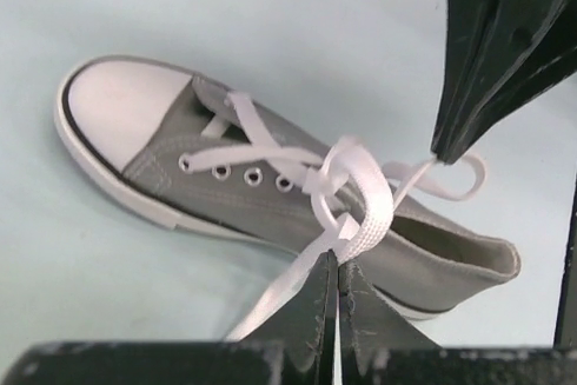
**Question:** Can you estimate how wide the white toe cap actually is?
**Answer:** Roughly 4.9 cm.

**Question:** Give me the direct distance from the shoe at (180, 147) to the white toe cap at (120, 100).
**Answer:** Roughly 4.0 cm.

